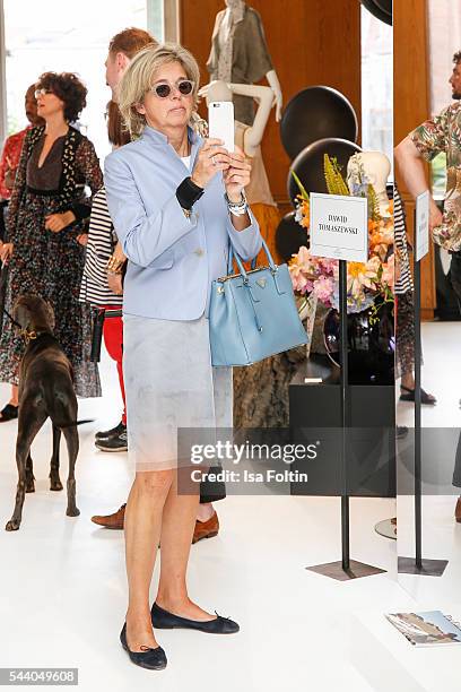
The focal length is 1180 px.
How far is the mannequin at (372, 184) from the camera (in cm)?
468.8
